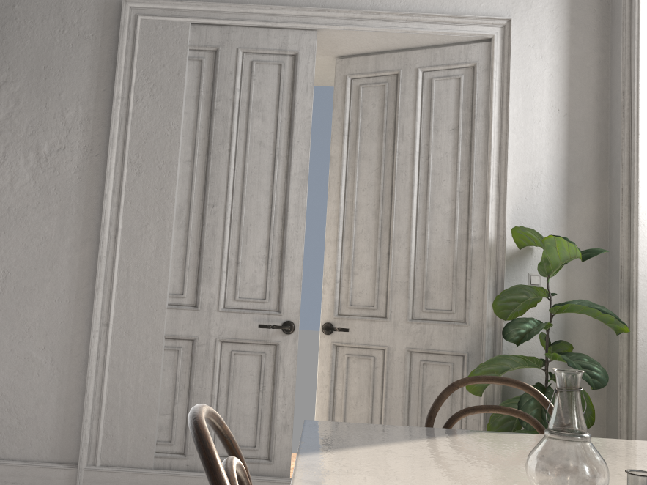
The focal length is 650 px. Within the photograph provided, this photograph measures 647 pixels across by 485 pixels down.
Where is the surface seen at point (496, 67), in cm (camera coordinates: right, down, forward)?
(105, -106, 396)

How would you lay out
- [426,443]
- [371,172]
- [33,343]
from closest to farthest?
[426,443] → [33,343] → [371,172]

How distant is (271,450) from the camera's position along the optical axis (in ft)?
12.3

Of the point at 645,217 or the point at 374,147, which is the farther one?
the point at 374,147

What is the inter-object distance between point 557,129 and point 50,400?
3397 mm

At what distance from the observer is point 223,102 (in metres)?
3.97

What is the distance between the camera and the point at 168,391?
3.80 meters

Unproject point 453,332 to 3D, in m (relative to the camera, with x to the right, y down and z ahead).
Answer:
(0.77, 0.53, 3.87)

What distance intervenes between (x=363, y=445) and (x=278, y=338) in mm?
2370

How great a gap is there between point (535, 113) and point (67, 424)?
3322 mm

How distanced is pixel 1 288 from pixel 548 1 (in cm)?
373

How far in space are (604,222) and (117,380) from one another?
3010 mm

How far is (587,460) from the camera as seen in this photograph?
1.05 meters

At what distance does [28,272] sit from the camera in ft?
12.6

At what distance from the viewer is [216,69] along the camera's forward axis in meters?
3.99

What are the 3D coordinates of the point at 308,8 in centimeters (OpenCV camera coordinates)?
(-9, -143, 397)

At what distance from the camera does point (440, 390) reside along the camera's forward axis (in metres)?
3.88

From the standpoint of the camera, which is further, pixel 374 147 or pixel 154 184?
pixel 374 147

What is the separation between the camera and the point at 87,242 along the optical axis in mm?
3857

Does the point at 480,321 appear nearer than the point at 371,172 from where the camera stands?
Yes

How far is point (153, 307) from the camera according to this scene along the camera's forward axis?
3.81 meters

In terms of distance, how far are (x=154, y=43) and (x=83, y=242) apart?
1.29m

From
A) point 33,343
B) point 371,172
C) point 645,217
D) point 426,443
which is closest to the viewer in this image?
point 426,443
